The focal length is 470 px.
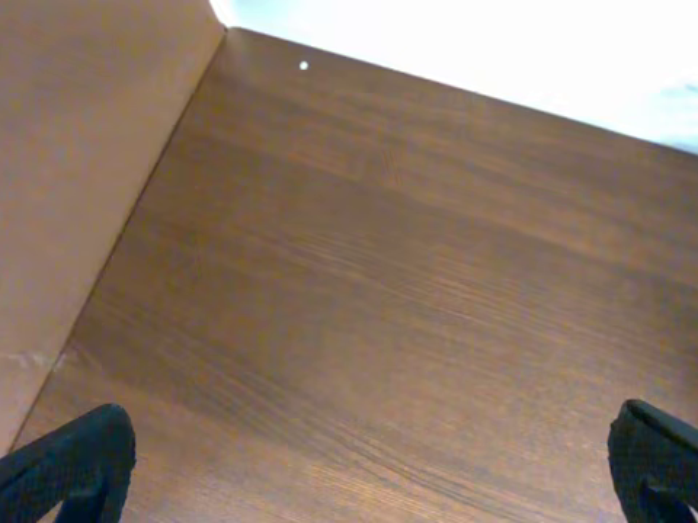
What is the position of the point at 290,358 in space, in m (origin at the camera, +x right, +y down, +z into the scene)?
(-0.057, 0.094, 0.467)

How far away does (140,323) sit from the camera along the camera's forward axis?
1.613ft

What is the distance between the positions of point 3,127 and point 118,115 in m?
0.115

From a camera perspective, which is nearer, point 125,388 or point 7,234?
point 7,234

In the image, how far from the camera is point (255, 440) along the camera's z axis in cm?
44.9

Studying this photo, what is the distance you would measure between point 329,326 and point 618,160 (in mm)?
358

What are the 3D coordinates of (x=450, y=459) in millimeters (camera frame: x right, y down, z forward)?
(93, 182, 427)

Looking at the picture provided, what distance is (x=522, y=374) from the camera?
44.1cm

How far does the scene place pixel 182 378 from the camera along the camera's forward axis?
0.472 m

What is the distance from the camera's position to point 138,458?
45.5 cm

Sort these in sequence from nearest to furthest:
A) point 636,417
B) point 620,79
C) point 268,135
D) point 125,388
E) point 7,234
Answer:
point 636,417 < point 7,234 < point 620,79 < point 125,388 < point 268,135

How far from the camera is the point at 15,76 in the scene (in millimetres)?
359

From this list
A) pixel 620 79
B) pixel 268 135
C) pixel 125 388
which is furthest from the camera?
pixel 268 135

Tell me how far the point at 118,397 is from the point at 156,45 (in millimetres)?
349

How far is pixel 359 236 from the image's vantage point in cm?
49.6

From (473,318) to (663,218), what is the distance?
0.230 meters

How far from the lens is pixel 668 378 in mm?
427

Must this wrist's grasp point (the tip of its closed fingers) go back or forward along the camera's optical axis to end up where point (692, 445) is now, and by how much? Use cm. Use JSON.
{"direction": "back", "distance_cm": 2.4}

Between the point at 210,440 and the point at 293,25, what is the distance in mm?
452

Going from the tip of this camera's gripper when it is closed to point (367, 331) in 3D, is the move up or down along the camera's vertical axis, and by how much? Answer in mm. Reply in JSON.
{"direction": "down", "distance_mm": 36}

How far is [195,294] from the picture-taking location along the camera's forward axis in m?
0.495

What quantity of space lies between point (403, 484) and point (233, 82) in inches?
18.66

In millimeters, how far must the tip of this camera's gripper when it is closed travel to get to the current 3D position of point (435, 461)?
372

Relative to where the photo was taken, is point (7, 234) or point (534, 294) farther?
point (534, 294)

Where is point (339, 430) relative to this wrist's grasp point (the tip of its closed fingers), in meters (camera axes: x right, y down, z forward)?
(-0.014, 0.125, 0.349)

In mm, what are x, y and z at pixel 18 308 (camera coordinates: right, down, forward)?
(-285, 41, 426)
